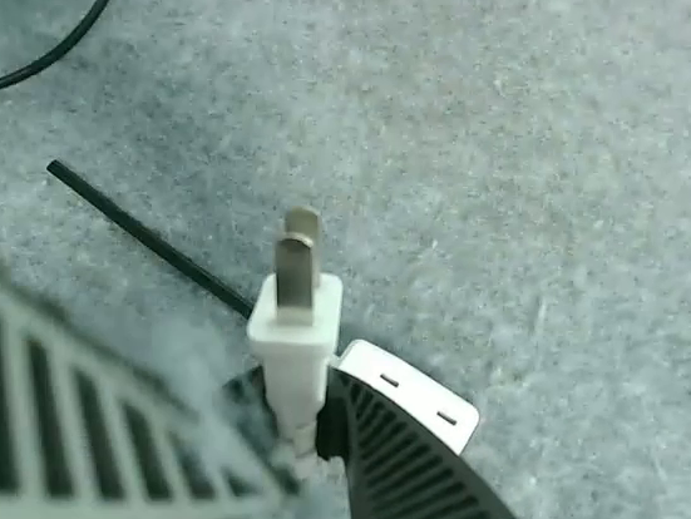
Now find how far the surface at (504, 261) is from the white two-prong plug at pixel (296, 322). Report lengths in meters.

I get 0.144 meters.

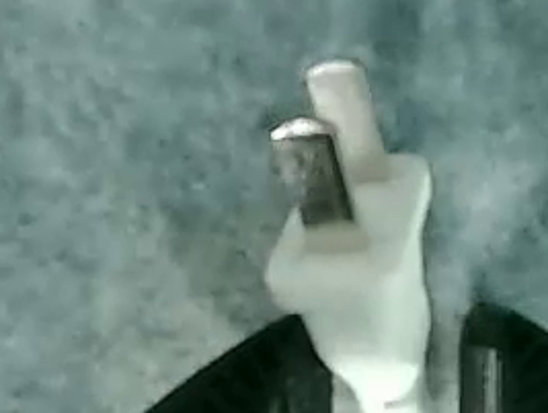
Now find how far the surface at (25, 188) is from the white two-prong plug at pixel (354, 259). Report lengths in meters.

I get 0.048 meters.

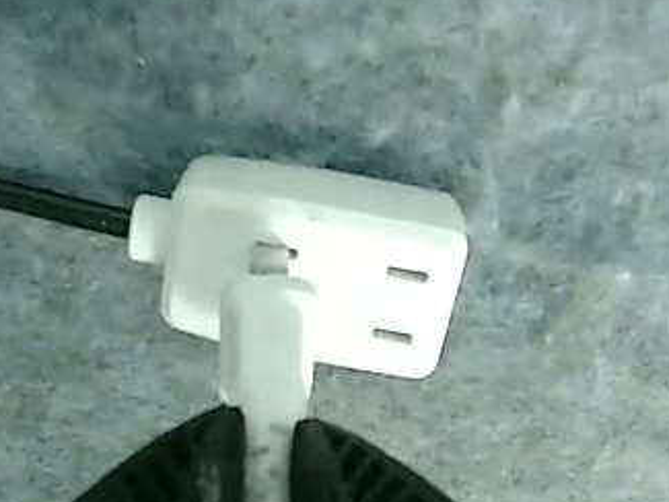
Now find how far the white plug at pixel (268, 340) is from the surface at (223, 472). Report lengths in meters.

I get 0.025 meters.

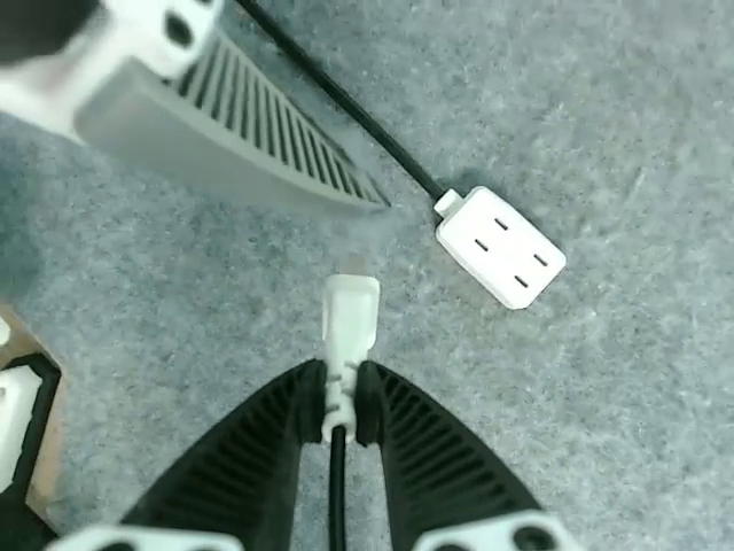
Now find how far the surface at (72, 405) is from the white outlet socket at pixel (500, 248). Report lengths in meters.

I get 0.189 meters.

